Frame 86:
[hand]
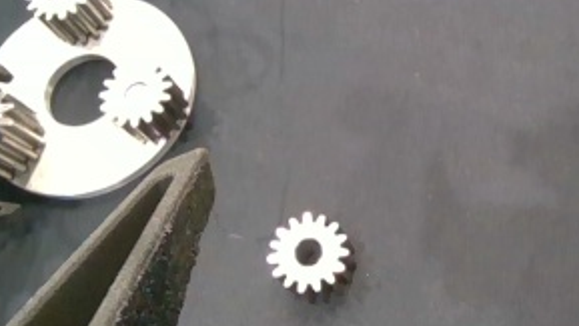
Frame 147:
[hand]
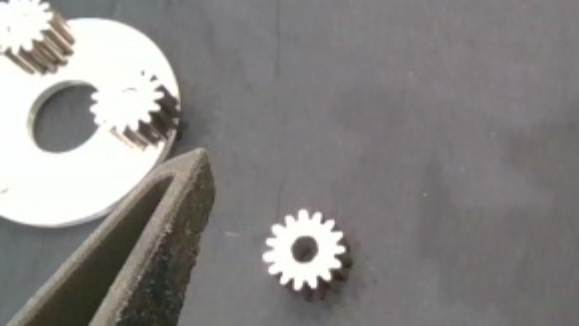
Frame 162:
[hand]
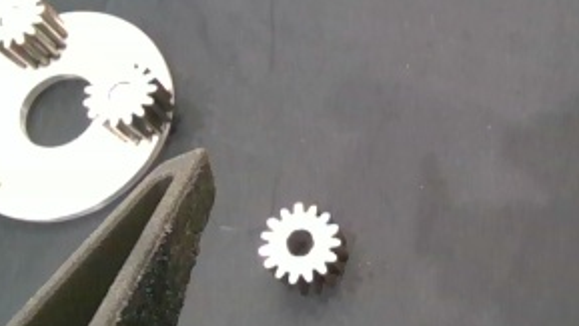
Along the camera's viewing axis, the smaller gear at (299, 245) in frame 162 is 34.8 cm out.
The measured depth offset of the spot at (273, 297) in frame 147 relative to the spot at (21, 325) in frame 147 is 27.1 cm.
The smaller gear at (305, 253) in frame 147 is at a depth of 35.3 cm.
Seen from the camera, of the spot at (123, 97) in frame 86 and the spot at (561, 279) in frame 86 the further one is the spot at (123, 97) in frame 86.
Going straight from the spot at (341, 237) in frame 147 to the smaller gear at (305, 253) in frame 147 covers 2.6 cm.
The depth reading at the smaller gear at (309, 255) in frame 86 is 34.9 cm.
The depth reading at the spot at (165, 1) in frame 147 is 45.5 cm.
